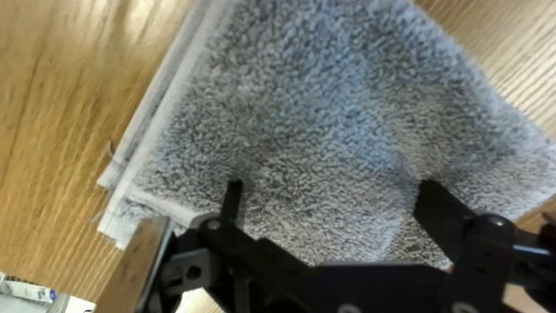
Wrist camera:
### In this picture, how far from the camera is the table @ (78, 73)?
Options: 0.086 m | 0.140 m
0.140 m

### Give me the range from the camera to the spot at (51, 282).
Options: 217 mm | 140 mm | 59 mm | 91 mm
217 mm

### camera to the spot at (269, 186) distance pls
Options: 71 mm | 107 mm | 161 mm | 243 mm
161 mm

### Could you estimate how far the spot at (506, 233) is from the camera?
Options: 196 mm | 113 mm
113 mm

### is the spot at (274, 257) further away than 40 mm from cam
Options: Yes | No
Yes

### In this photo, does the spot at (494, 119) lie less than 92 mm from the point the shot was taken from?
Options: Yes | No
No

